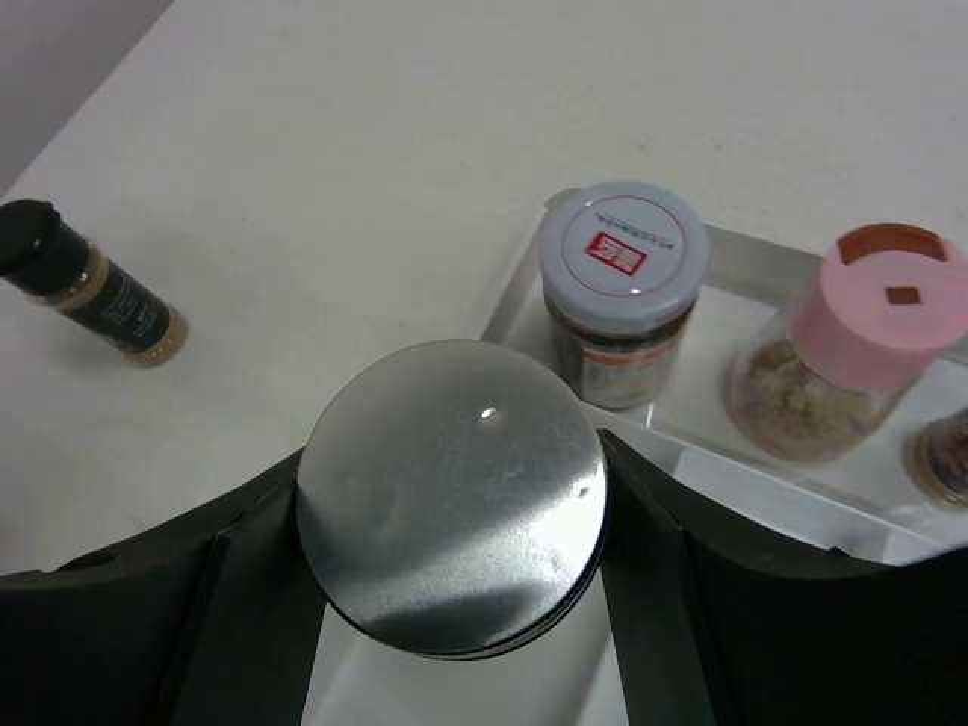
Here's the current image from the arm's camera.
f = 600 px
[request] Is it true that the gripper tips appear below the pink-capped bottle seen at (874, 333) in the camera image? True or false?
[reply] True
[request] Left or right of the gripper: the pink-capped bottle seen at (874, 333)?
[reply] Right
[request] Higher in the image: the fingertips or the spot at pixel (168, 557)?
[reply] The fingertips
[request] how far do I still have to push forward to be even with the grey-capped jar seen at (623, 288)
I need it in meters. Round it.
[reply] 0.08 m
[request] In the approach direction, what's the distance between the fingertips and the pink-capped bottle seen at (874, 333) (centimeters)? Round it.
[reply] 4 cm
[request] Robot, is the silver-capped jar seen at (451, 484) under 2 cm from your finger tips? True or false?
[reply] False
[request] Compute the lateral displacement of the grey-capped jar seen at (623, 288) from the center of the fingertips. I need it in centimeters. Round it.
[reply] Right 5 cm
